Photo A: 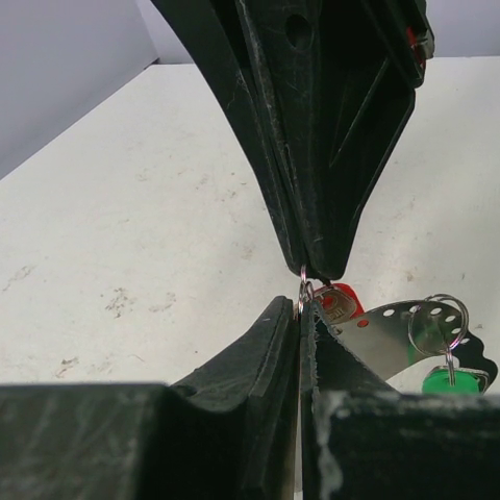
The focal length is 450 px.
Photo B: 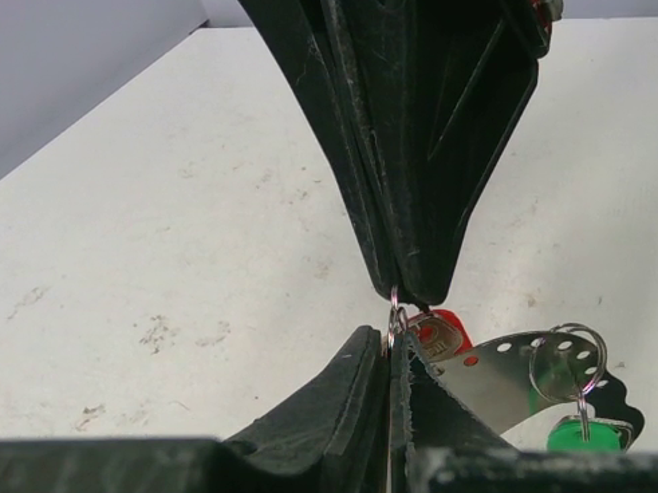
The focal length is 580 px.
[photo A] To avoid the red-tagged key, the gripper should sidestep left.
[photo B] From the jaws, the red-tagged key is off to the right as seen in the photo.
